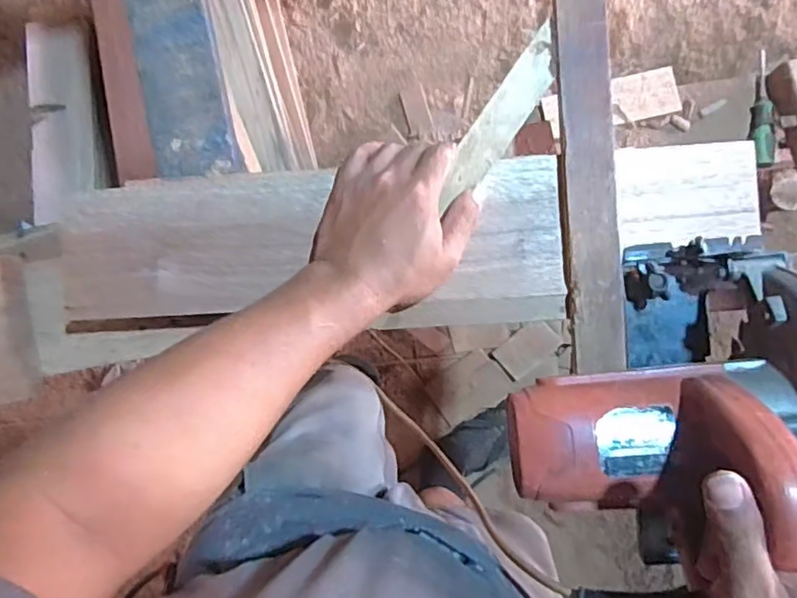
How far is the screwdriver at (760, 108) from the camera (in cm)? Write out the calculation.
Opposite edges: (760, 49), (770, 166)
Physical size across the line of sight ≈ 19.4 cm
Size in pixels = sqrt((770 - 760)^2 + (166 - 49)^2) = 117 px
Focal length ≈ 610 px
Distance from the camera = focal length * physical size / size in pixels = 610 * 19.4 / 117 = 101.1 cm
